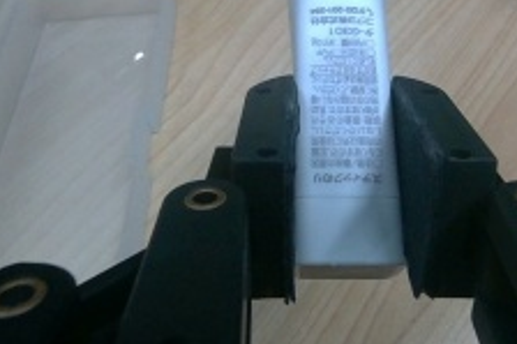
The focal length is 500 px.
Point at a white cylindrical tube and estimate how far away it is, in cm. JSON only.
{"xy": [347, 206], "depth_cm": 9.2}
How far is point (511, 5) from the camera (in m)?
0.237
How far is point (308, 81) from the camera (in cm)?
10.2
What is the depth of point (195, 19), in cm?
24.6
